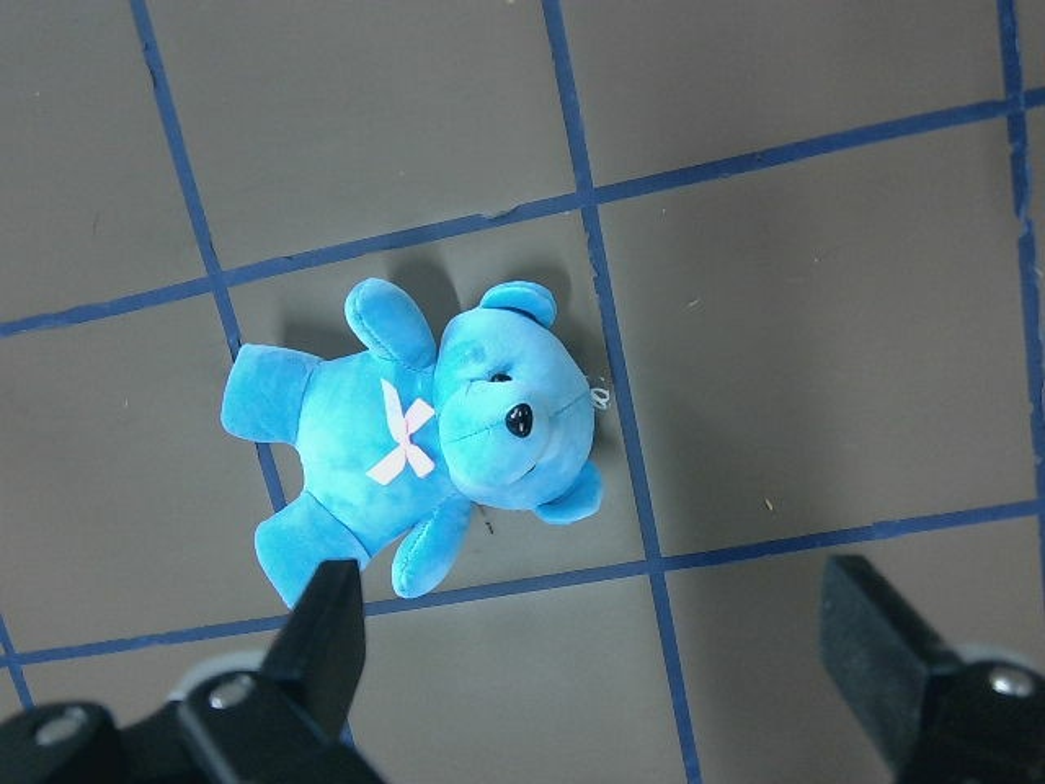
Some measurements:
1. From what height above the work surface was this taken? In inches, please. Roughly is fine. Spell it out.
eighteen inches
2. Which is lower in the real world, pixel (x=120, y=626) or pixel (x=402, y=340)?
pixel (x=120, y=626)
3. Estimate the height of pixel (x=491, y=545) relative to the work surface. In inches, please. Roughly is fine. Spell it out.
zero inches
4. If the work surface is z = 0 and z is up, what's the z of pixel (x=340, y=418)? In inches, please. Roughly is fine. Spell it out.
two inches
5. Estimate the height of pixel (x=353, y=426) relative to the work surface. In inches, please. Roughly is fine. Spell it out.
two inches
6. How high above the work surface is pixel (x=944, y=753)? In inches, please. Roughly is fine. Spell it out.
fifteen inches
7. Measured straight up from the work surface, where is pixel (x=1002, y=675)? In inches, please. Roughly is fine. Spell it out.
fourteen inches
